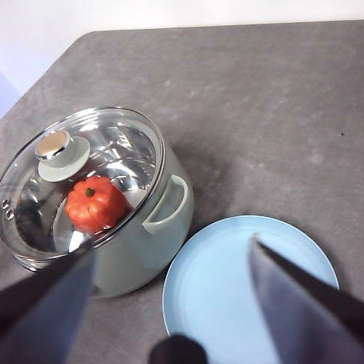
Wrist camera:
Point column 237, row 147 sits 0.559 metres from the camera.
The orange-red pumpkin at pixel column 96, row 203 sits 0.448 metres from the camera.
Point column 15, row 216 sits 0.446 metres from the camera.
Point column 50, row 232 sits 0.490 metres from the camera.
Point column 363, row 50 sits 0.595 metres from the camera.
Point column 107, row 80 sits 0.823 metres from the camera.
